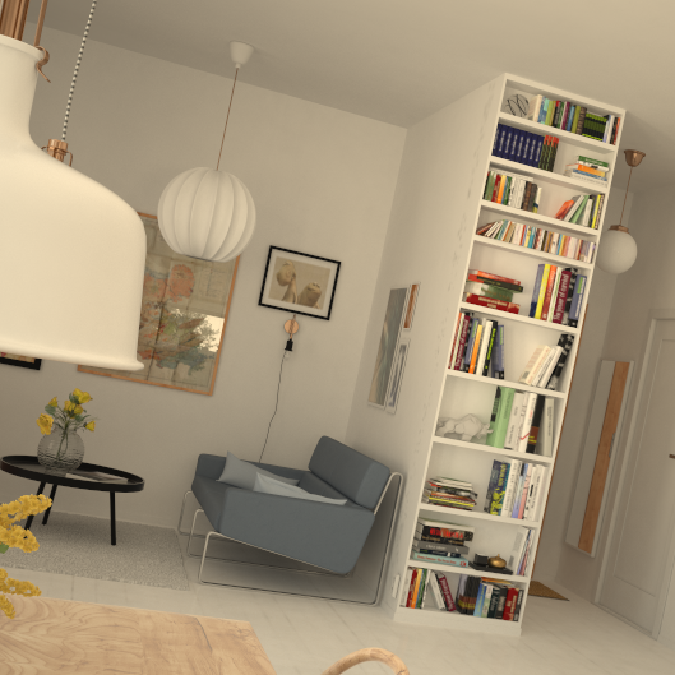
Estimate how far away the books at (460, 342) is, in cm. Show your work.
Opposite edges: (467, 313), (456, 370)
True size: about 30.6 cm
Size in the image = sqrt((467 - 456)^2 + (370 - 313)^2) = 58 px
Focal length: about 1130 px
Distance = focal length * true size / size in the image = 1130 * 30.6 / 58 = 596.2 cm
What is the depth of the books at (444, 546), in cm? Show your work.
Opposite edges: (412, 546), (469, 550)
True size: about 30.8 cm
Size in the image = sqrt((469 - 412)^2 + (550 - 546)^2) = 57 px
Distance = focal length * true size / size in the image = 1130 * 30.8 / 57 = 610.6 cm
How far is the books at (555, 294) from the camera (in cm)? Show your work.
Opposite edges: (560, 269), (548, 321)
True size: about 28.8 cm
Size in the image = sqrt((560 - 548)^2 + (321 - 269)^2) = 53 px
Distance = focal length * true size / size in the image = 1130 * 28.8 / 53 = 614.0 cm
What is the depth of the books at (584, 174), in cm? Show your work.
Opposite edges: (564, 171), (605, 177)
True size: about 22.9 cm
Size in the image = sqrt((605 - 564)^2 + (177 - 171)^2) = 41 px
Distance = focal length * true size / size in the image = 1130 * 22.9 / 41 = 631.1 cm
